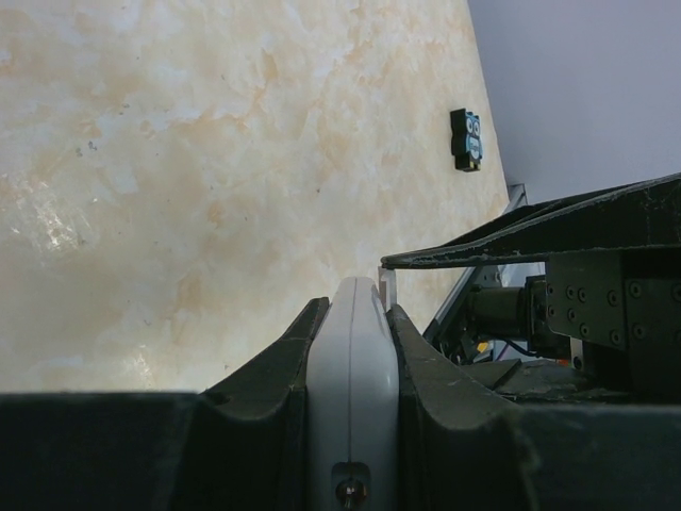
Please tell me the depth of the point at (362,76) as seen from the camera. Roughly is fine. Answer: 40 cm
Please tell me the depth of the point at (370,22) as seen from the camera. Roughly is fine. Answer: 41 cm
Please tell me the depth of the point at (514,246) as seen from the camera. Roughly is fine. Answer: 17 cm
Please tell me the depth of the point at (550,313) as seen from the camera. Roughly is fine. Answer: 21 cm
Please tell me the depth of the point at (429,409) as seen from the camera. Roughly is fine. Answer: 7 cm
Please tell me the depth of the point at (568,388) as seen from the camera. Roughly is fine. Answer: 16 cm
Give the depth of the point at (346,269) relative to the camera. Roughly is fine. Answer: 37 cm
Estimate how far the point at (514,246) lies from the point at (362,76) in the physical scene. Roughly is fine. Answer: 28 cm
